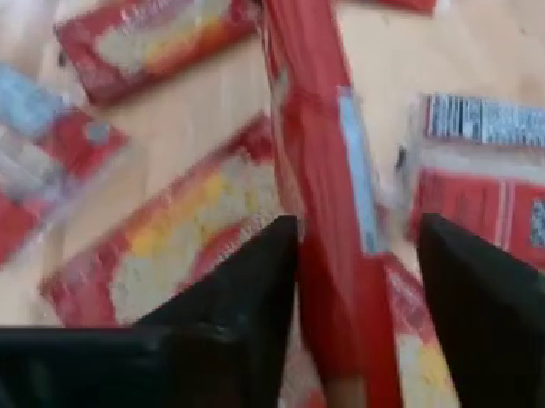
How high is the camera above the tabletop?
230 mm.
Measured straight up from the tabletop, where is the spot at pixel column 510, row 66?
0 mm.
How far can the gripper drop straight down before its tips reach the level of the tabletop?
130 mm.
